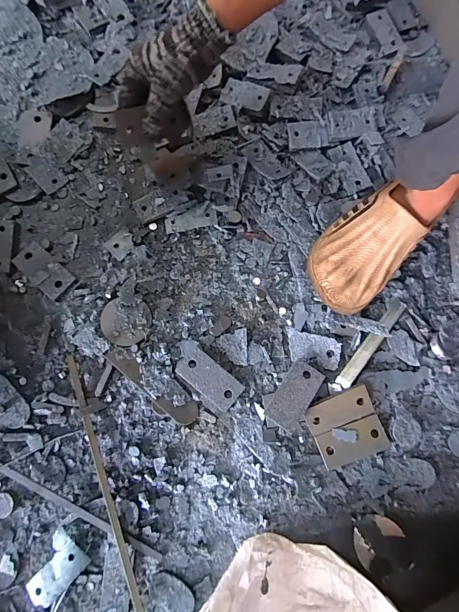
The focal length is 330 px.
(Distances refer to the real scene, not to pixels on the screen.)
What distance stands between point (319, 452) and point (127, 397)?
30.6 centimetres

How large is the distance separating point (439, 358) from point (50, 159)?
72.0cm

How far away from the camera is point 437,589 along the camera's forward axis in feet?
1.42

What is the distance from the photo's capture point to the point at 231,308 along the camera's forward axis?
1.770 ft

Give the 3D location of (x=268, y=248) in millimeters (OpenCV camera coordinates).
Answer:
(65, -97, 551)

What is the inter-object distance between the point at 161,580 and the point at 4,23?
97.5cm

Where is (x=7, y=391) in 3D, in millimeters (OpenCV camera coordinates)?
(-337, 130, 505)

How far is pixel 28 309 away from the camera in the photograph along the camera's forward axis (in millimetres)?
536

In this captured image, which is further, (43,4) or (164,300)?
(43,4)

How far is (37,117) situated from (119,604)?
2.535 ft

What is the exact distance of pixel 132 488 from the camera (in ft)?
1.60

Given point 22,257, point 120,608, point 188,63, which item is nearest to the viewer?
point 188,63

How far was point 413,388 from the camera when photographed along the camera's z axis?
0.52 metres

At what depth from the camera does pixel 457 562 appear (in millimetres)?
464

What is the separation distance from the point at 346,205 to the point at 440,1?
480 millimetres

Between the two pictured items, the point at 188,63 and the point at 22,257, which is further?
the point at 22,257

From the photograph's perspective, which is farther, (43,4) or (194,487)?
(43,4)

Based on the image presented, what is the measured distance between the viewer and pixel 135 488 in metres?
0.49

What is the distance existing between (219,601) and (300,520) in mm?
159

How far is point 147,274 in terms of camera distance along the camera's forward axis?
0.54 m

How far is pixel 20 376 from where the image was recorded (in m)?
0.51

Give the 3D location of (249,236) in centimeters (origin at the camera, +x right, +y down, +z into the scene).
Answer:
(3.4, -11.7, 55.5)

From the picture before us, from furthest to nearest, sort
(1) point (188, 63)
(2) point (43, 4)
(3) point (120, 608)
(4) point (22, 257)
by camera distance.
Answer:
(2) point (43, 4)
(4) point (22, 257)
(3) point (120, 608)
(1) point (188, 63)
